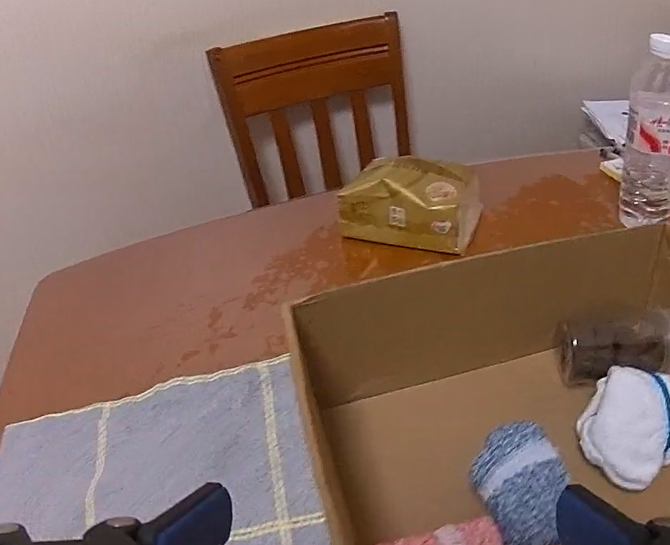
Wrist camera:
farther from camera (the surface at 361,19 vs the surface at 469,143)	The surface at 469,143
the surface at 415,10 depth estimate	105 centimeters
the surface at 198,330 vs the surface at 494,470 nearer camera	The surface at 494,470
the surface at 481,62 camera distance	114 centimeters
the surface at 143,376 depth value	45 centimeters
